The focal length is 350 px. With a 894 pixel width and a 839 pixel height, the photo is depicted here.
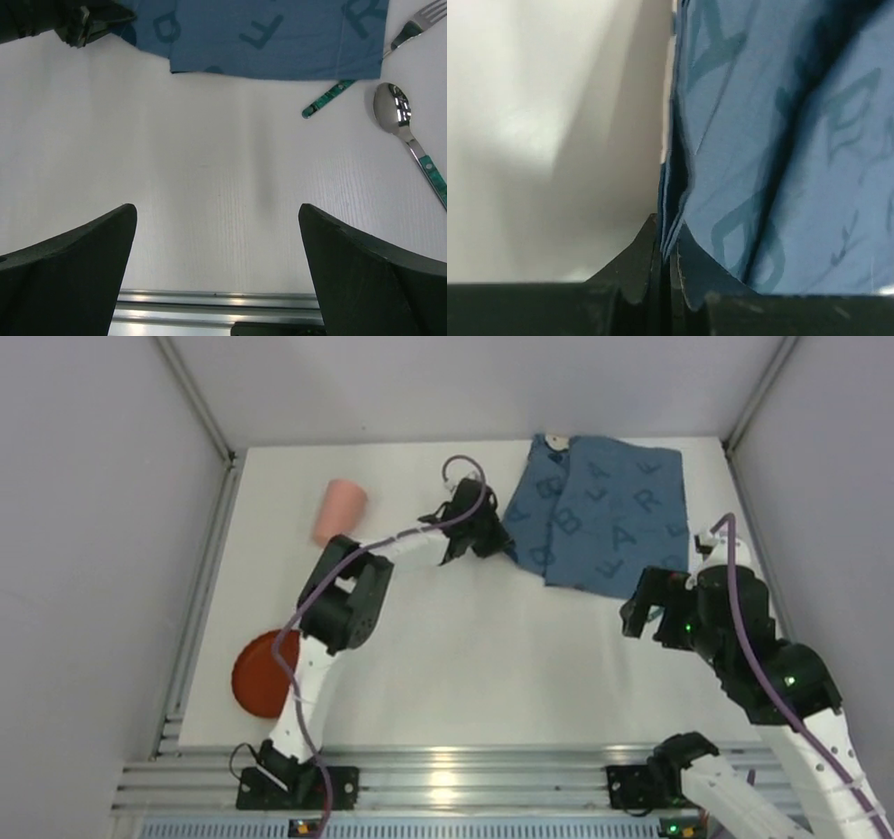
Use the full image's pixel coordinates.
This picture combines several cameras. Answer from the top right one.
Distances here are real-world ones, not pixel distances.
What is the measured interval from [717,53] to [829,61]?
0.088 metres

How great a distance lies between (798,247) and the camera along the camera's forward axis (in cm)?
22.4

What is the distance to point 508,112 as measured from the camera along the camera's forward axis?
10.1 centimetres

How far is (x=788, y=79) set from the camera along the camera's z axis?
0.625 ft

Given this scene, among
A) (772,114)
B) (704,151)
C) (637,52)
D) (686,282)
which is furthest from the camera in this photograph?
(772,114)

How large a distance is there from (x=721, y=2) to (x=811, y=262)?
184mm

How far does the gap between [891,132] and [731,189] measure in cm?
16.4

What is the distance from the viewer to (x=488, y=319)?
32mm

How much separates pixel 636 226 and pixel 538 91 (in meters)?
0.064

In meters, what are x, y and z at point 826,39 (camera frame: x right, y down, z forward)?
(0.087, -0.072, 0.200)

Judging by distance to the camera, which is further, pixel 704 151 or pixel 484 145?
pixel 704 151

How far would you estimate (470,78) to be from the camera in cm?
9.3

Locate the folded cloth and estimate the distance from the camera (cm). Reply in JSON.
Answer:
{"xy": [804, 123], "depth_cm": 20.4}

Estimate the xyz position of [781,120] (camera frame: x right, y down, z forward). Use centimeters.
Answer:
(6.1, -2.6, 19.5)

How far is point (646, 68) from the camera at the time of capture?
0.130 m

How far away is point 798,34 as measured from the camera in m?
0.187

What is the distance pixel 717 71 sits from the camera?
15.8 centimetres

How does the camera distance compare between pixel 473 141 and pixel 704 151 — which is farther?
pixel 704 151
